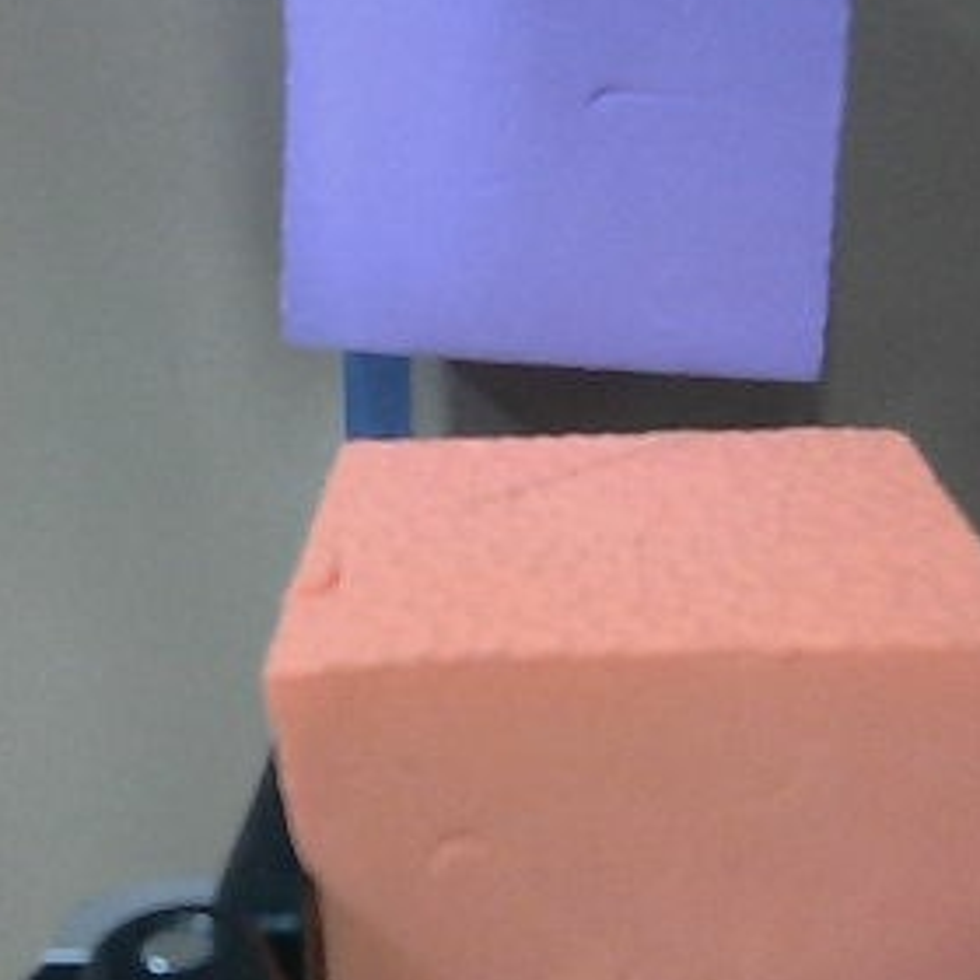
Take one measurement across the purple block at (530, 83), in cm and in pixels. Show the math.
Real size ≈ 5.8 cm
Edges: (290, 68), (842, 103)
Apparent size = √((842 - 290)² + (103 - 68)²) = 553 px
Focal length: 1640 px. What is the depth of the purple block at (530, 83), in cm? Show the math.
Distance from the camera = focal length · real size / apparent size = 1640 · 5.8 / 553 = 17.2 cm
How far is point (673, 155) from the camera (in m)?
0.173
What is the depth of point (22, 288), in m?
0.244
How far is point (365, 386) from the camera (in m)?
0.243
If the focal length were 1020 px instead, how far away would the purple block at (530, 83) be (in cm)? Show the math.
Distance from the camera = focal length · real size / apparent size = 1020 · 5.8 / 553 = 10.7 cm
